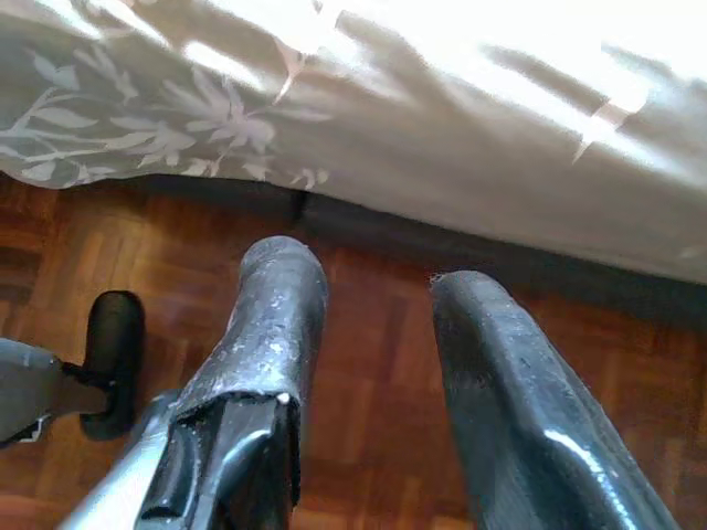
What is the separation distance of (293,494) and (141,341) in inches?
26.23

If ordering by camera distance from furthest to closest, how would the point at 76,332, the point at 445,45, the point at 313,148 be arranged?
the point at 76,332 > the point at 313,148 > the point at 445,45

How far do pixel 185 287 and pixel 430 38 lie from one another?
1.739ft

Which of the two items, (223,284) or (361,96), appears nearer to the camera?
(361,96)

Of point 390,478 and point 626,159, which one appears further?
point 390,478

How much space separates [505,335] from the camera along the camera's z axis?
6.9 centimetres

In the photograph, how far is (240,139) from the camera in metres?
0.341

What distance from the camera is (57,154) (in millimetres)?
363

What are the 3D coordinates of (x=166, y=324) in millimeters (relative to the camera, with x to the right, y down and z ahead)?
(-277, 97, 665)

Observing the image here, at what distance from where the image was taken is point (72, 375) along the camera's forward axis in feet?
1.647

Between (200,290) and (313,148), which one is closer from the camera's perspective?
(313,148)

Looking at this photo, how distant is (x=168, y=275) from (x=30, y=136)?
0.349 m

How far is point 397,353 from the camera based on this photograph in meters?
0.719

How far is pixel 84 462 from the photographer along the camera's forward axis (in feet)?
2.095

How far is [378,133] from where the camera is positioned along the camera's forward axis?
0.313 m

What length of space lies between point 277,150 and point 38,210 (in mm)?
505

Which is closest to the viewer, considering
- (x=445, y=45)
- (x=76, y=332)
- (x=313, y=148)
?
(x=445, y=45)

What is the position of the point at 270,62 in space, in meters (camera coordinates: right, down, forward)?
(-0.050, -0.125, 0.277)

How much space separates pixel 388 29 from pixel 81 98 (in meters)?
0.225

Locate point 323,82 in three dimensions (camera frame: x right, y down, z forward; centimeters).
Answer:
(-1.7, -11.5, 28.4)

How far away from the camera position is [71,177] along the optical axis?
15.24 inches

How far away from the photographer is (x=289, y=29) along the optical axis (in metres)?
0.268

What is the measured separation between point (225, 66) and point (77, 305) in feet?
1.733
